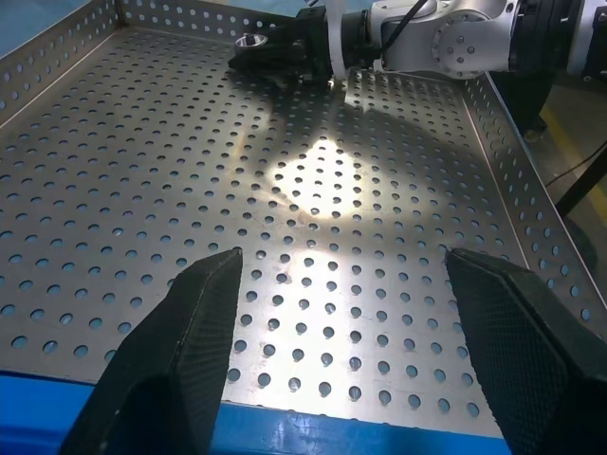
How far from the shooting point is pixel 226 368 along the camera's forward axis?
8.7cm

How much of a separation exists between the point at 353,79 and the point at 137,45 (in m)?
0.237

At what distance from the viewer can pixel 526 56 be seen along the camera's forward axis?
0.302 metres

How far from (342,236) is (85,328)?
0.156 meters

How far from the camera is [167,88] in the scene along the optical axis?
13.51 inches

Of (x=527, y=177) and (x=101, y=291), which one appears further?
(x=527, y=177)

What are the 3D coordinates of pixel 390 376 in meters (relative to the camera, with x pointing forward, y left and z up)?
(0.188, -0.043, -0.074)

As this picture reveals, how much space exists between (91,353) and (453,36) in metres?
0.354

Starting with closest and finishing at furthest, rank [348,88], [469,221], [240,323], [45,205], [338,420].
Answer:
[338,420], [240,323], [45,205], [469,221], [348,88]

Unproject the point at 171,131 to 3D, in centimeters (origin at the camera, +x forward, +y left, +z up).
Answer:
(30.1, 10.9, 8.1)

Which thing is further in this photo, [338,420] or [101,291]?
[101,291]

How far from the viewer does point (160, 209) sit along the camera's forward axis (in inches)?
9.63

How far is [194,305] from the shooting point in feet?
0.235

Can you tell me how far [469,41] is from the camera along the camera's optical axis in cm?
31.5

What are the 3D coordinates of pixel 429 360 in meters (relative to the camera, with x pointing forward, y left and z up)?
(0.196, -0.065, -0.069)

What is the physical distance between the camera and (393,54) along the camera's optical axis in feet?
1.156

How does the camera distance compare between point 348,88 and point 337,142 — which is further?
point 348,88

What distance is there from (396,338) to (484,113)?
273 millimetres

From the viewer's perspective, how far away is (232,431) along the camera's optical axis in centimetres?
11.5

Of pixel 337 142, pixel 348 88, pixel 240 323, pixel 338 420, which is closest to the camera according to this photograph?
pixel 338 420

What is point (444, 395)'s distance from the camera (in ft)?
0.606

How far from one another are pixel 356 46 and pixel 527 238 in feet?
0.758

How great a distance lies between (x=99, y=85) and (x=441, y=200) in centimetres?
31.9
